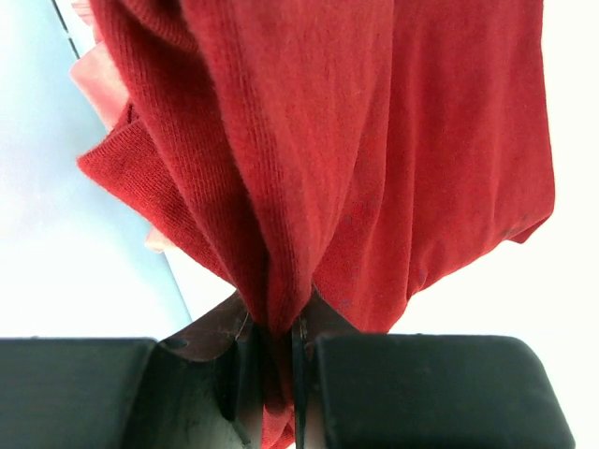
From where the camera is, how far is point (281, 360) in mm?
100

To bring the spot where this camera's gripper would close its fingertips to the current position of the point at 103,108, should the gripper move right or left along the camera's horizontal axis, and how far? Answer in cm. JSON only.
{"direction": "left", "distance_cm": 16.6}

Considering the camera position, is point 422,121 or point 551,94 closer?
point 422,121

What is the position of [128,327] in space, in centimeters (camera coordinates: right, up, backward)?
(-19.3, -11.3, -42.0)

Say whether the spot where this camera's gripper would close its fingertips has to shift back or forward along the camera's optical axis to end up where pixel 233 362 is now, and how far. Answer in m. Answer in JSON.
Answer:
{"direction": "back", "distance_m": 0.085}

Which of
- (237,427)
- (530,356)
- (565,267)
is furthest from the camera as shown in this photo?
(565,267)

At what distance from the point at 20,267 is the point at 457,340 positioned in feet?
1.289

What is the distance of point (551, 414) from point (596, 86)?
283 millimetres

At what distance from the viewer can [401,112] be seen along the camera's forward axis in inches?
7.46

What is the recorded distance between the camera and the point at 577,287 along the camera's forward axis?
0.284 m

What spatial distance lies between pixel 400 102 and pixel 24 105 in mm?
357

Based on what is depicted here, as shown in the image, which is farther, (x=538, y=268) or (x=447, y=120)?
(x=538, y=268)

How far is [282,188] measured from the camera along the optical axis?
0.282ft

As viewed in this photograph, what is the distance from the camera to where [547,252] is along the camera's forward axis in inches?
11.03

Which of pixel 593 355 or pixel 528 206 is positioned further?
pixel 593 355

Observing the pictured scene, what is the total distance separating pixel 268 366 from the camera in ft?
0.334

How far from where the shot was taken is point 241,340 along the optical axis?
75mm

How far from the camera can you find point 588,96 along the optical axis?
0.233 metres

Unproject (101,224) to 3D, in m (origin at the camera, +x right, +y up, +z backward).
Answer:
(-0.217, 0.007, -0.407)

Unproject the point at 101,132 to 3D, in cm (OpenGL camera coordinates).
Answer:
(-22.1, 11.2, -41.4)

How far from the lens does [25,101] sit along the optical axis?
34.8 cm

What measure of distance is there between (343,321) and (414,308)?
10.76 inches

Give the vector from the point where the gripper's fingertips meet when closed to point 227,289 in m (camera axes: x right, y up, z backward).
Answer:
(-0.070, -0.049, -0.260)

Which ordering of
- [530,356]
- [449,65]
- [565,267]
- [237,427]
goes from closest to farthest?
[530,356]
[237,427]
[449,65]
[565,267]

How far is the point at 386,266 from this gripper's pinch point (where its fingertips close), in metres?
0.071

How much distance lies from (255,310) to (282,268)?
14 millimetres

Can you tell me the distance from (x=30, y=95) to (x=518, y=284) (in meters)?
0.480
